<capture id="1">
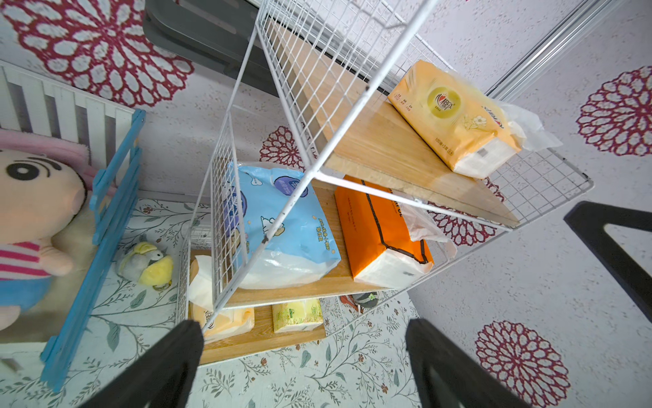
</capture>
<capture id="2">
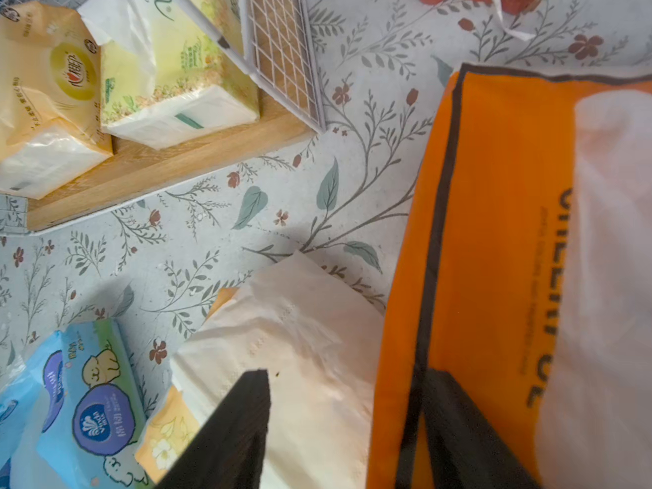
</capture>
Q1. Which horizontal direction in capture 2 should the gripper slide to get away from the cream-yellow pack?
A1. Right

